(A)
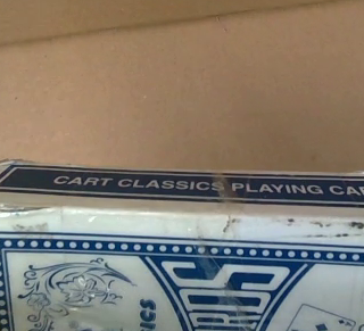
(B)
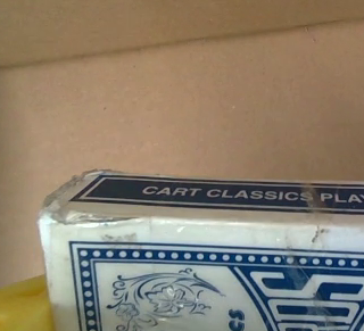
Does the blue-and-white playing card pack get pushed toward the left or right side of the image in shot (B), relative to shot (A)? right
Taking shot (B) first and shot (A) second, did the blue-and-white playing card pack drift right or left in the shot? left
